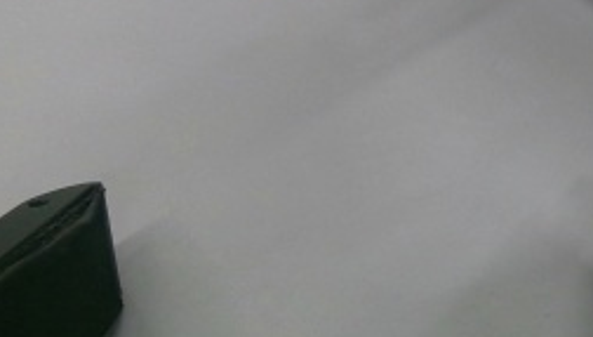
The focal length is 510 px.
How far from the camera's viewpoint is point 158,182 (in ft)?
0.355

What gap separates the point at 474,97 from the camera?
113 mm

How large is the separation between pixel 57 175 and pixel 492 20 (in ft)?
0.343

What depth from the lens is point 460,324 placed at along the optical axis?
0.297 ft

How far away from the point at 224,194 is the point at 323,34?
46 millimetres

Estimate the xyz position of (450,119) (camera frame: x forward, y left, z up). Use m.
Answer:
(0.111, -0.034, 0.011)

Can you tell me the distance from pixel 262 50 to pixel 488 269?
70mm

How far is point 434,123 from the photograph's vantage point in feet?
0.362

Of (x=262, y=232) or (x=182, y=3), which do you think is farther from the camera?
(x=182, y=3)

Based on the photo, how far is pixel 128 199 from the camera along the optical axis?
107mm

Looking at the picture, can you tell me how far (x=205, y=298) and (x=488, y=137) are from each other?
6.7cm

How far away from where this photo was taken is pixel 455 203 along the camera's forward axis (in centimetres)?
10.2

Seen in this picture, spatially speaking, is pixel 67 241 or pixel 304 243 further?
pixel 304 243

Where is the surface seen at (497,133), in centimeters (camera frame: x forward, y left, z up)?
(10.8, -4.4, 0.8)

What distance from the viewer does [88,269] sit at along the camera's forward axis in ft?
0.253

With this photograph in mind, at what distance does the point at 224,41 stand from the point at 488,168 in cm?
6.7

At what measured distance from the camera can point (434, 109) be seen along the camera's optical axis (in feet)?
0.367

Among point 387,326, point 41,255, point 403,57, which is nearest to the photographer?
point 41,255

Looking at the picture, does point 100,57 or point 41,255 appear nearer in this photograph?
point 41,255

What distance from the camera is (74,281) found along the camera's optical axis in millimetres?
74

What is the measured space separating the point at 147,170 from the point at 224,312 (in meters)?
0.035

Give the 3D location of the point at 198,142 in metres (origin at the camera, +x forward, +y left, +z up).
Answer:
(0.112, 0.021, 0.005)

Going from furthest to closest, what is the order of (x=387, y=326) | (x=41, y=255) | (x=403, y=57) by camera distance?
(x=403, y=57) > (x=387, y=326) > (x=41, y=255)
